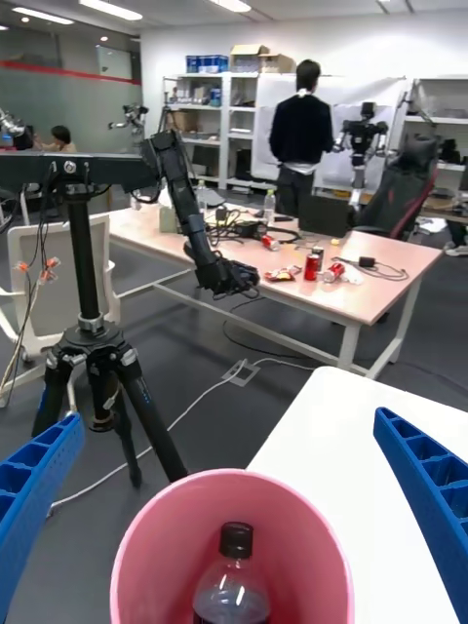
How far does the camera sit from the bottle at (232, 589)? Report lengths in metres. Leave out the unit.
Answer:
0.32
What's the range from the camera to the spot at pixel (332, 57)? Report lengths in metres. Leave out the unit.
Answer:
6.01
Quick sanity check: the spot at pixel (166, 195) more than 4 m out from the camera? True or false?
Answer:
False
Check whether the distance from the camera to the spot at pixel (235, 381) exceeds 4.2 m. True or false?
Answer:
False
For this image, is the camera closer to the spot at pixel (98, 437) or not, when compared with the spot at pixel (444, 191)? True or false?
Answer:
True
Say how far the spot at pixel (403, 270) is from the bottle at (232, 589). Report lengths in metres. Leave out the unit.
Answer:
1.66
Which is at a greater distance from the camera, the spot at pixel (102, 130) or the spot at pixel (403, 270)?
Answer:
spot at pixel (102, 130)
